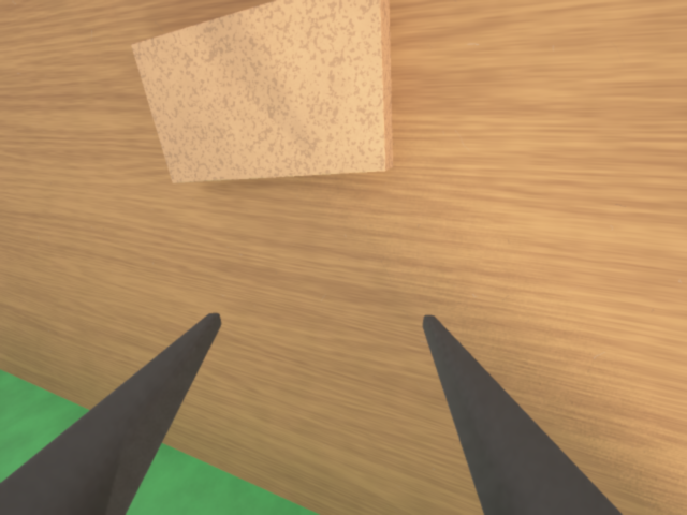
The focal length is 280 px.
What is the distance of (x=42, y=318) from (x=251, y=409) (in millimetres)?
447

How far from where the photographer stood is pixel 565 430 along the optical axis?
0.829 ft

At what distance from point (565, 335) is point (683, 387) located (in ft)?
0.276

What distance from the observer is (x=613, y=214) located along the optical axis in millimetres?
183

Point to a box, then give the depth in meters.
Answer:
(274, 91), 0.197 meters

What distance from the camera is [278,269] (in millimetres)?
293

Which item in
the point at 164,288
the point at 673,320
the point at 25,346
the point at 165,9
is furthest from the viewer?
the point at 25,346

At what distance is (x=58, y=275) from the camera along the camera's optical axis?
443 mm

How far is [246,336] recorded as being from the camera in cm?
34.9

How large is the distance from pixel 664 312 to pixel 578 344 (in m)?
0.055

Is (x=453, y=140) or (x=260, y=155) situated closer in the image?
(x=453, y=140)

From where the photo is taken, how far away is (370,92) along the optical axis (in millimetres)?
177

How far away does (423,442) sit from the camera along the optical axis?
31.6cm

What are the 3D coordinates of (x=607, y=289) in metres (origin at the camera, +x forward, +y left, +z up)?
(0.201, -0.186, -0.022)

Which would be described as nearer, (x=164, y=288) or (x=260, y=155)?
(x=260, y=155)

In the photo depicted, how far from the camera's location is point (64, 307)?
0.475 metres

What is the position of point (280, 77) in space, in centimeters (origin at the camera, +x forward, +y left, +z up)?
(19.2, 4.2, 12.2)

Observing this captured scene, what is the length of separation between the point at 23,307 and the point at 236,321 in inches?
19.77
